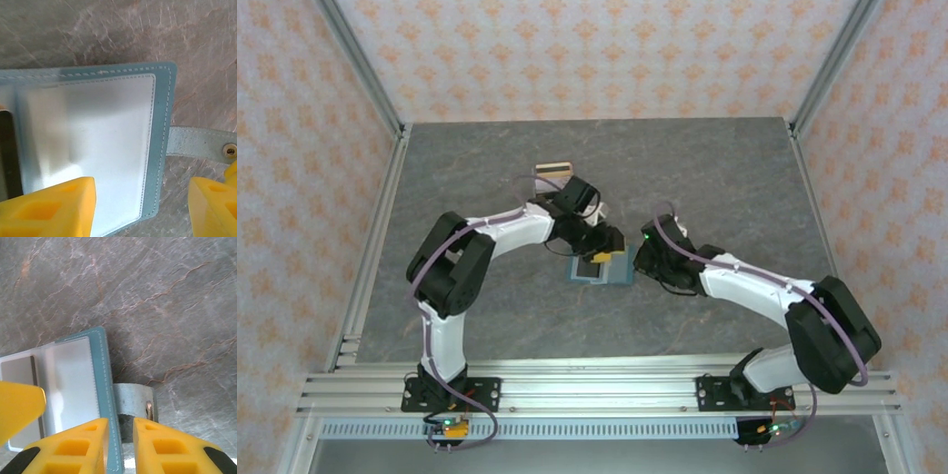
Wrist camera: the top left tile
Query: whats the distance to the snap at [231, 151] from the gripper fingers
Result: approximately 0.074 m
